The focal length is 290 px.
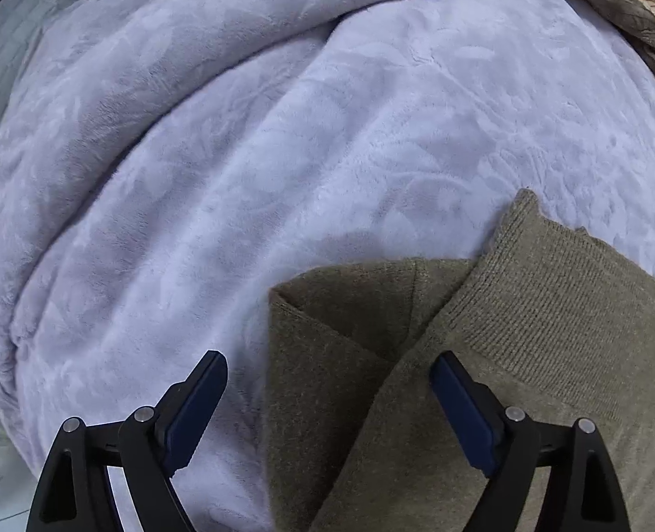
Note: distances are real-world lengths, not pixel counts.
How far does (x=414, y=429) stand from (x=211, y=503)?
0.484 ft

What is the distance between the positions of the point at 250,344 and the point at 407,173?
11.3 cm

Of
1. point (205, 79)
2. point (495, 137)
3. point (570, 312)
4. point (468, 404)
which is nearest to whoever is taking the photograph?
point (468, 404)

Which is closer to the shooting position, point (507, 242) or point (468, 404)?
point (468, 404)

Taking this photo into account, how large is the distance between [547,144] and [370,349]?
5.84 inches

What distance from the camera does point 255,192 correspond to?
147 mm

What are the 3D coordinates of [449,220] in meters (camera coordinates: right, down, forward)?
(0.057, -0.021, 0.125)

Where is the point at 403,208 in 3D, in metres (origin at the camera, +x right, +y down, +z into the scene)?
(0.035, -0.027, 0.128)

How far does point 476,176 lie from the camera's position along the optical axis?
12.4cm

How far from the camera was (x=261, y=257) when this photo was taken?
0.476 ft

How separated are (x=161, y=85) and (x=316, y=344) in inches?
7.11

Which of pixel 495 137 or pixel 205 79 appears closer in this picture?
pixel 495 137

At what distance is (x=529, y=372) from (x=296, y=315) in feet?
0.356

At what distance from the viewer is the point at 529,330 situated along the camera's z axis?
10.3cm

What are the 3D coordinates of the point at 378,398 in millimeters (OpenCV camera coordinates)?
(21, 54, 106)

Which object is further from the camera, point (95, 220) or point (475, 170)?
point (95, 220)

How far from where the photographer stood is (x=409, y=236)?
0.418 ft

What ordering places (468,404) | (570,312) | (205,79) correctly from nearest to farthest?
(468,404)
(570,312)
(205,79)

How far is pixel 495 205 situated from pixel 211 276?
0.503ft

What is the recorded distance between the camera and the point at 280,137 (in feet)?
0.479

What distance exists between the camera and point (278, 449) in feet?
0.336

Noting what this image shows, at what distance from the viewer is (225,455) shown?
13.3cm

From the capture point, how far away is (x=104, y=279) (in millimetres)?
158
